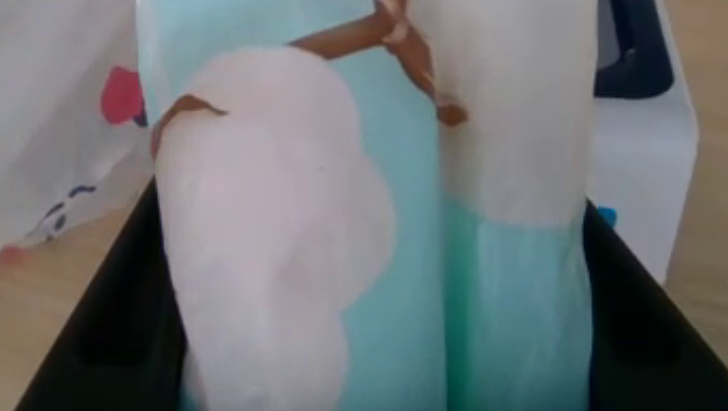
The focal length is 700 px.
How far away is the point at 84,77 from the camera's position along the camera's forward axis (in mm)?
194

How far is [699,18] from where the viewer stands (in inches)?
13.23

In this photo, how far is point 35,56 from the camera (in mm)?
183

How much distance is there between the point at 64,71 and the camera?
186mm

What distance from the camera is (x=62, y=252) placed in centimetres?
22.2

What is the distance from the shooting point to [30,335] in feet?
0.653

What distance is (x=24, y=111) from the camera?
0.176m

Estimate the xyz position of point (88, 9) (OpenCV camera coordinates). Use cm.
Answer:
(-8.1, -5.7, 19.7)

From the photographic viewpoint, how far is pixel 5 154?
171 millimetres

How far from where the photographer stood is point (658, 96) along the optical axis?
0.576 feet

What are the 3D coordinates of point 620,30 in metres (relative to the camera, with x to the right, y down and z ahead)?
(0.071, -0.048, 0.199)

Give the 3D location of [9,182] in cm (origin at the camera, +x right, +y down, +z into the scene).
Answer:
(-9.4, -0.6, 17.8)
